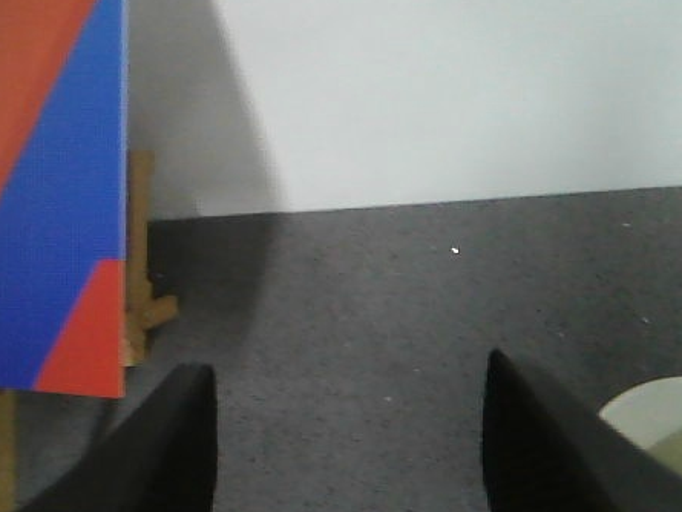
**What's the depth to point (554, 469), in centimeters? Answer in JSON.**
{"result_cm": 9.2}

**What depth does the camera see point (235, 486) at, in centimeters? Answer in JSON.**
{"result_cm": 52.6}

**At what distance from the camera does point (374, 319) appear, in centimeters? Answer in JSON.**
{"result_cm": 57.5}

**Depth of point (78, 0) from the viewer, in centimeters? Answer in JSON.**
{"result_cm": 41.6}

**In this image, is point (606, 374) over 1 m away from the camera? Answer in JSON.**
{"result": false}

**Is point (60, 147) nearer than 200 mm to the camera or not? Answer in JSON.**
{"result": false}

